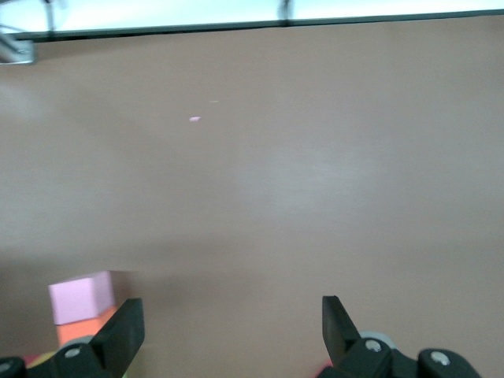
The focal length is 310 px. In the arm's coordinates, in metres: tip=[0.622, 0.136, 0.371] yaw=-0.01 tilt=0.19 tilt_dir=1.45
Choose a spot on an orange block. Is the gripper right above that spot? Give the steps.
Orange block: at (71, 331)
Going straight down, the gripper lands at: (241, 240)
Error right in the picture ≈ -0.255 m
Error up in the picture ≈ -0.125 m
Picture right, in the arm's axes = (cos(yaw), sin(yaw)) = (cos(-0.01), sin(-0.01)) = (1.000, -0.010)
Picture up, in the arm's axes = (-sin(yaw), cos(yaw)) = (0.010, 1.000)
Move = error right × picture right + error up × picture up = -0.255 × (1.000, -0.010) + (-0.125) × (0.010, 1.000) = (-0.256, -0.122) m
Target = tip + move = (0.622, 0.136) + (-0.256, -0.122) = (0.366, 0.014) m
Distance to move = √((-0.256)² + (-0.122)²) = 0.284 m
Lined up (within 0.02 m)? 0.284 ≥ 0.02, so no
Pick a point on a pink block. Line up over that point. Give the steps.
Pink block: at (79, 298)
Going straight down, the gripper lands at: (241, 240)
Error right in the picture ≈ -0.244 m
Error up in the picture ≈ -0.078 m
Picture right, in the arm's axes = (cos(yaw), sin(yaw)) = (cos(-0.01), sin(-0.01)) = (1.000, -0.010)
Picture up, in the arm's axes = (-sin(yaw), cos(yaw)) = (0.010, 1.000)
Move = error right × picture right + error up × picture up = -0.244 × (1.000, -0.010) + (-0.078) × (0.010, 1.000) = (-0.245, -0.076) m
Target = tip + move = (0.622, 0.136) + (-0.245, -0.076) = (0.377, 0.060) m
Distance to move = √((-0.245)² + (-0.076)²) = 0.257 m
Already lined up (within 0.02 m)? 0.257 ≥ 0.02, so no
